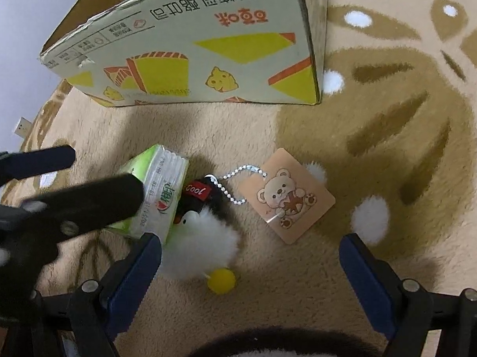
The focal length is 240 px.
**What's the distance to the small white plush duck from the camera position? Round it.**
0.15 m

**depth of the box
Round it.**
0.12 m

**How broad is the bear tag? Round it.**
0.05 m

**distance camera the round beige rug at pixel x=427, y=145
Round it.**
0.13 m

